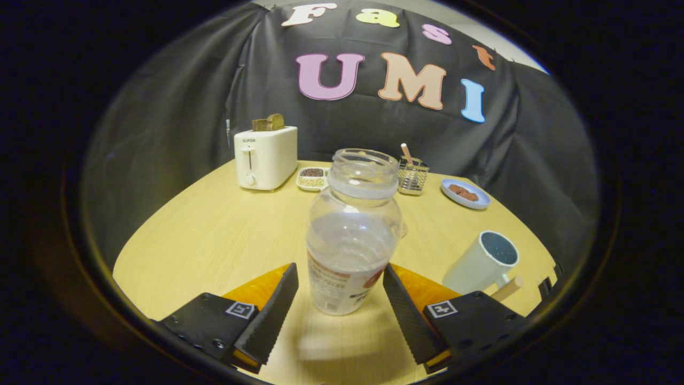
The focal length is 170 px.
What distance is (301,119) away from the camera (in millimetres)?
706

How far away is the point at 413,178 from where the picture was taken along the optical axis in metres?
0.48

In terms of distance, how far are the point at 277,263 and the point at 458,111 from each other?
1041 millimetres

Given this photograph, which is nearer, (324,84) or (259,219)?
(259,219)

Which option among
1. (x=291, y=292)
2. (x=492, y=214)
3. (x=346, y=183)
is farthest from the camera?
(x=492, y=214)

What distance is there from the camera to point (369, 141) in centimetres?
77.3

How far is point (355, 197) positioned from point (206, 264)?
26.4 cm

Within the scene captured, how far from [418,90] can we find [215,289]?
3.327ft

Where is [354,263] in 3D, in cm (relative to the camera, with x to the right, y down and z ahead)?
(0.5, 4.4, 9.8)

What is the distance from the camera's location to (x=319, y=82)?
613mm

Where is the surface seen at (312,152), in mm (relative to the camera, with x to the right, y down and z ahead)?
(-162, -253, 795)

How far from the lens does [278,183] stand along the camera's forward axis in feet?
1.36

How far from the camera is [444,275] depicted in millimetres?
225

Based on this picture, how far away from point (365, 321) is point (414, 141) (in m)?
0.84

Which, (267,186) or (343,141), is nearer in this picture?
(267,186)

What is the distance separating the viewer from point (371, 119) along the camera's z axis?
71.6 cm

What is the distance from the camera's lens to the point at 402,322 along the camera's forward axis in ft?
0.27

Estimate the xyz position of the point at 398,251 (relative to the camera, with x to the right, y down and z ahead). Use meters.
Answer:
(0.089, 0.102, 0.278)

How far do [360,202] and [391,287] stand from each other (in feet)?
0.28

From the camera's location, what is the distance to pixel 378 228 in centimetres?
9.5

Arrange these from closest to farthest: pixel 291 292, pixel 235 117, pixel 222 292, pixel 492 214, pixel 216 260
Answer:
pixel 291 292
pixel 222 292
pixel 216 260
pixel 492 214
pixel 235 117

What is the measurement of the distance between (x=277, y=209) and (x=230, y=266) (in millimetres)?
177

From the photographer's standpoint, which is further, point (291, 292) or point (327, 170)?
point (327, 170)
